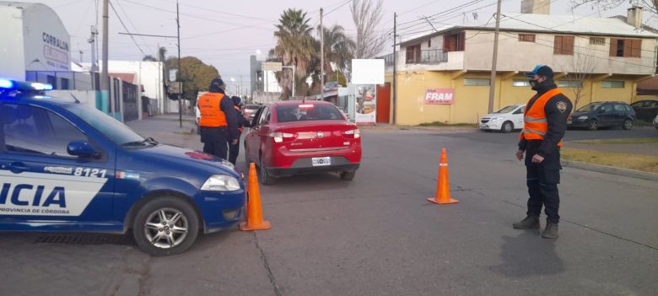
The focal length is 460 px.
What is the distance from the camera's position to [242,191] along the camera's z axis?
509cm

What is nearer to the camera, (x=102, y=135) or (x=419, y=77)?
(x=102, y=135)

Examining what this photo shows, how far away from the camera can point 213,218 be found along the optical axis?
479cm

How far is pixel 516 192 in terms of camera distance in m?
7.91

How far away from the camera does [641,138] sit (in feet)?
57.8

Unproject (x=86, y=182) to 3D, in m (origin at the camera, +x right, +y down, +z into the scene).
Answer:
(-2.31, 0.33, 4.44)

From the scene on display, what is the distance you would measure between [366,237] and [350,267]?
0.97 m

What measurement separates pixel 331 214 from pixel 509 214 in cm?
242

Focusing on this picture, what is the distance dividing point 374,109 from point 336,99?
443 inches

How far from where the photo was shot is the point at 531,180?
547 centimetres

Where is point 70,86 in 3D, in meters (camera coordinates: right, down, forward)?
(-11.19, -2.67, 20.12)

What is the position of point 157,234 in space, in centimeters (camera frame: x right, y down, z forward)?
(-170, 85, 462)

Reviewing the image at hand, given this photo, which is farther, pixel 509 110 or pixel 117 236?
pixel 509 110

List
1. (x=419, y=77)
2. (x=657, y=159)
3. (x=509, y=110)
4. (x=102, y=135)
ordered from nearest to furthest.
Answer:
(x=102, y=135) → (x=657, y=159) → (x=509, y=110) → (x=419, y=77)

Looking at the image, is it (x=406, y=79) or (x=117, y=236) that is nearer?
(x=117, y=236)

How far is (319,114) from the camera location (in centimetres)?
832

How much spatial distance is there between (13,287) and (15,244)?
4.11 feet

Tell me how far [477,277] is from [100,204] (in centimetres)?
358

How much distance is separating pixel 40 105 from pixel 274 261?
278 centimetres

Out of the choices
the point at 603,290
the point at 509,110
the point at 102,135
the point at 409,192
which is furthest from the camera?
the point at 509,110

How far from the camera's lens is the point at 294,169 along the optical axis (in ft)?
25.3

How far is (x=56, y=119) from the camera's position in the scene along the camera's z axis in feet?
15.2

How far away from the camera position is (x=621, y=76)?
33.6 metres
